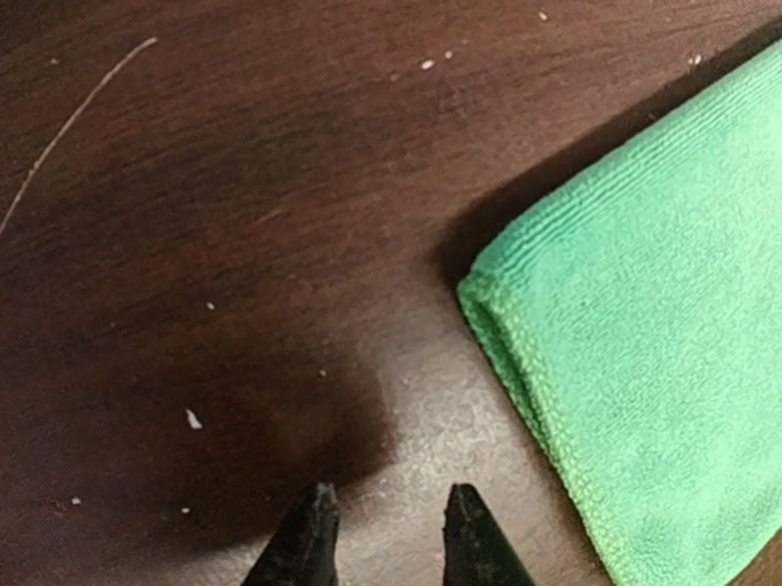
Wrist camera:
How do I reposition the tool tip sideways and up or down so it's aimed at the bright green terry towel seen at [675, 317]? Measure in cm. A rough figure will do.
The move is 7 centimeters to the right and 1 centimeter up.

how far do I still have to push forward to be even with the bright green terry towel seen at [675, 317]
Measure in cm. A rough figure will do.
About 4 centimeters, forward only.

